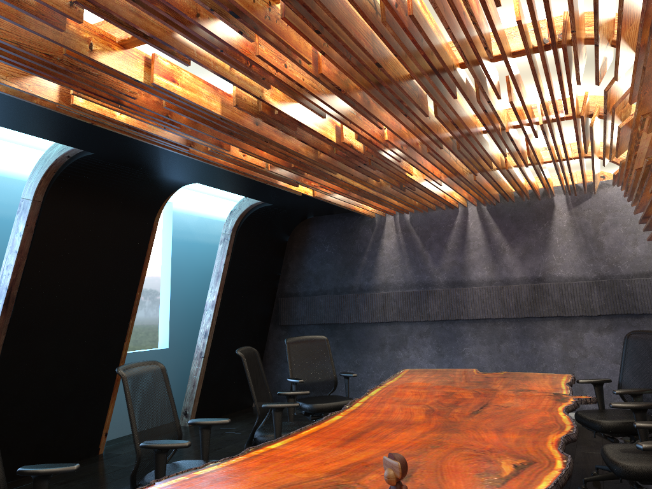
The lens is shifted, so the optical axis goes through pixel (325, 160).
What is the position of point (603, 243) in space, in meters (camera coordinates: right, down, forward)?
(3.77, 1.13, 7.60)

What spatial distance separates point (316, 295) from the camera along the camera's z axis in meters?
9.26

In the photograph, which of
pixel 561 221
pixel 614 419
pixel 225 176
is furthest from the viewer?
pixel 561 221

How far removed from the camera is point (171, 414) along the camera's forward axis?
12.4ft

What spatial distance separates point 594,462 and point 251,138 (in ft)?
14.6

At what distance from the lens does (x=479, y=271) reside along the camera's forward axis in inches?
324

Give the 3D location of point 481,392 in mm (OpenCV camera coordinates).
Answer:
(1242, 1857, 4473)

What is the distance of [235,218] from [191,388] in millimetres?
2502

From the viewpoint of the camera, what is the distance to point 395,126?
467 cm

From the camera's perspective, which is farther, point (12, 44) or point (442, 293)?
point (442, 293)

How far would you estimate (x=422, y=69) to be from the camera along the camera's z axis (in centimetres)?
344

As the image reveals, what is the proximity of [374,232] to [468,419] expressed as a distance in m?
5.63

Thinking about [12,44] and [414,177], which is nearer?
[12,44]

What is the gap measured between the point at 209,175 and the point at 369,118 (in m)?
2.66

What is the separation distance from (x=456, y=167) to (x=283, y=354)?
5005 millimetres

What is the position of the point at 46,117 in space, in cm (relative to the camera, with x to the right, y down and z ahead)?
(-216, -33, 432)

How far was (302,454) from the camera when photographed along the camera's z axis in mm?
2778

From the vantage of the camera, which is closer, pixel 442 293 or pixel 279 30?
pixel 279 30

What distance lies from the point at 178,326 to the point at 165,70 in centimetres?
614

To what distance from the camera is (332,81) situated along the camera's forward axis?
3550 mm

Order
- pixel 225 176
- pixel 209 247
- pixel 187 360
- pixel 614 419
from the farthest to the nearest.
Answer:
pixel 209 247, pixel 187 360, pixel 225 176, pixel 614 419

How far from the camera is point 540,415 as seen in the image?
3.48m

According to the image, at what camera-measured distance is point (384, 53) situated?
347cm
